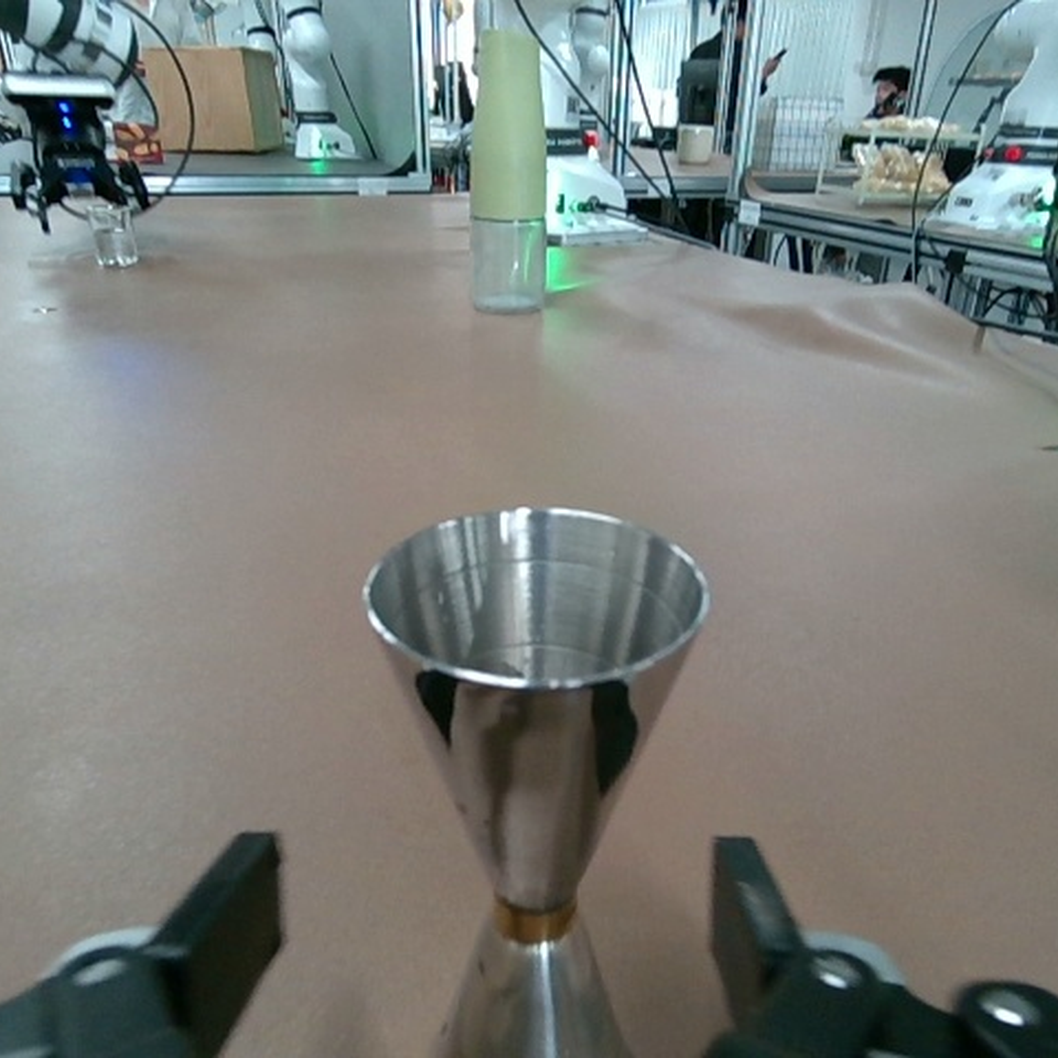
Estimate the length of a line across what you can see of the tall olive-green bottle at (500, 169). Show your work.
Actual size ≈ 7.0 cm
Edges: (470, 169), (545, 169)
Size in pixels = 545 − 470 = 75 px
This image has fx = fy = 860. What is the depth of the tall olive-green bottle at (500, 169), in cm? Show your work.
Depth = focal length × actual size ÷ size in pixels = 860 × 7.0 ÷ 75 = 80.3 cm
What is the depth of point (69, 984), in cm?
10.5
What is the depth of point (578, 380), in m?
0.62
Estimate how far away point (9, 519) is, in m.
0.39
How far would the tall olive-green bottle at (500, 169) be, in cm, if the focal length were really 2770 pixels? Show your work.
Depth = focal length × actual size ÷ size in pixels = 2770 × 7.0 ÷ 75 = 258.5 cm
